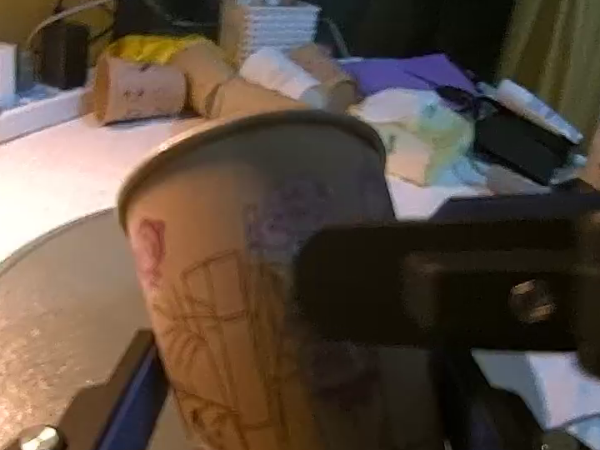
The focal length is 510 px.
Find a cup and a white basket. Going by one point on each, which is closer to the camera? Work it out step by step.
Cup: pixel (314, 441), depth ~ 8.7 cm
White basket: pixel (245, 27), depth ~ 56.9 cm
Compare the depths: 8.7 < 56.9
Answer: cup
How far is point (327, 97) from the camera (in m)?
0.54
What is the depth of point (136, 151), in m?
0.44
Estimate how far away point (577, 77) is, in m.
1.06
